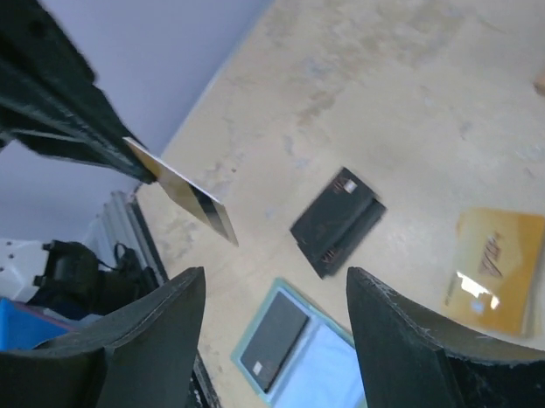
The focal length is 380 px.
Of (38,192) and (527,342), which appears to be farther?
(38,192)

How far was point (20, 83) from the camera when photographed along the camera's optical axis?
6.60 inches

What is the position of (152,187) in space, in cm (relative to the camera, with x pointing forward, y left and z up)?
(70.5, 22.1, 3.0)

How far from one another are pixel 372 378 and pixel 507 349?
1.84 inches

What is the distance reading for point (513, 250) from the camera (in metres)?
0.264

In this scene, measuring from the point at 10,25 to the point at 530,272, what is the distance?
0.324m

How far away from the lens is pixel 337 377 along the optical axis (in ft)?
1.037

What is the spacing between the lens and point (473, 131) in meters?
0.329

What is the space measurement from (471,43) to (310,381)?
0.354 metres

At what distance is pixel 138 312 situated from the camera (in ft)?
0.307

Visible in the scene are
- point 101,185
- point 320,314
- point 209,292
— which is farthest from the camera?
point 101,185

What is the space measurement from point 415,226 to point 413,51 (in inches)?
8.06

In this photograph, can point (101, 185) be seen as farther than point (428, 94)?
Yes

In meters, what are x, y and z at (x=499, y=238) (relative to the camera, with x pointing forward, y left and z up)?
(0.273, -0.167, -0.026)

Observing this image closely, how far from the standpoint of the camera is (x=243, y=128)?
57.5cm

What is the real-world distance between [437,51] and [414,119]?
7.9 cm

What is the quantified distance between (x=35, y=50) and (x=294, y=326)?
0.974 feet

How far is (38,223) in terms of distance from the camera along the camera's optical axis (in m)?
0.753

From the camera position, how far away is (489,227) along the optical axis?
0.281m

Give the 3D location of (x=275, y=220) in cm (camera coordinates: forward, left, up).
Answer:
(45.3, -0.3, -2.0)

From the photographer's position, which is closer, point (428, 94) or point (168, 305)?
point (168, 305)

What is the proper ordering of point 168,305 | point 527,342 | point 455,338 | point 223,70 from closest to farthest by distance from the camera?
point 455,338 < point 168,305 < point 527,342 < point 223,70

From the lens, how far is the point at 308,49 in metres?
0.544
